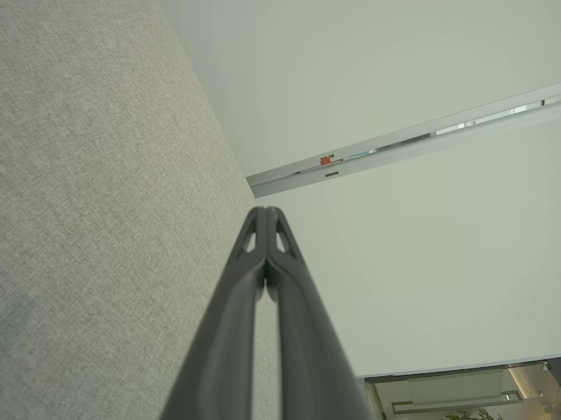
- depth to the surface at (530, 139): 69.8 centimeters
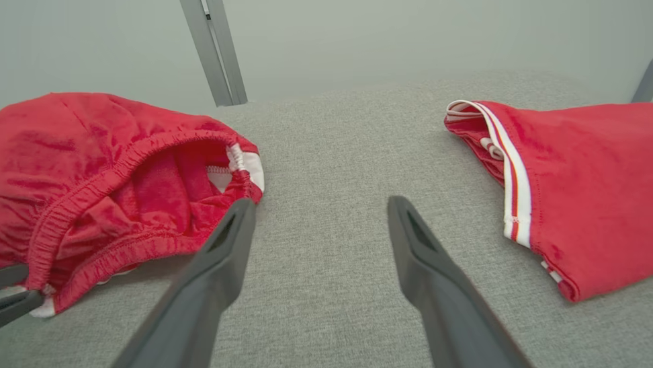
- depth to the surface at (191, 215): 23.4 centimeters
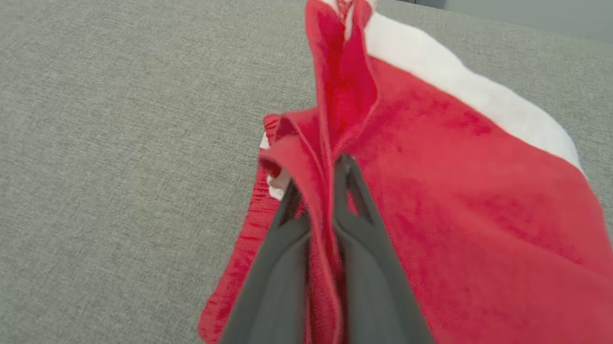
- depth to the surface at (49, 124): 23.3 centimeters
